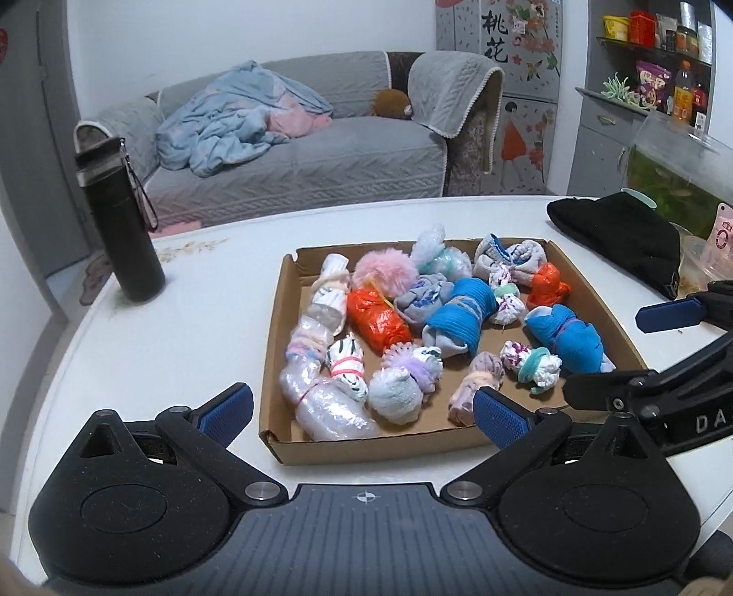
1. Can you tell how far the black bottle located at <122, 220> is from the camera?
About 33.6 centimeters.
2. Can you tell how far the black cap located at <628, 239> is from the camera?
About 40.8 centimeters.
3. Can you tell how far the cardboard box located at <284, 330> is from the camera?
About 30.6 centimeters.
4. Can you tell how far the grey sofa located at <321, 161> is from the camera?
About 113.7 centimeters.
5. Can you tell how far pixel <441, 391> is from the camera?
About 28.9 centimeters.
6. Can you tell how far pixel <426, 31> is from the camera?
About 139.5 centimeters.
